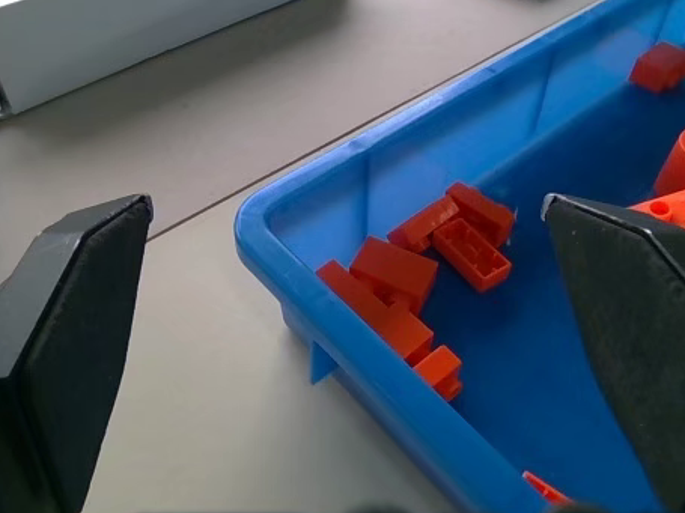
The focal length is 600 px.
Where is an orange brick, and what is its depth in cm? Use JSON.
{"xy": [393, 270], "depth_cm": 22.1}
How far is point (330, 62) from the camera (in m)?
0.356
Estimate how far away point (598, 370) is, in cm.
8.6
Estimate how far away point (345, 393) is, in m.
0.203
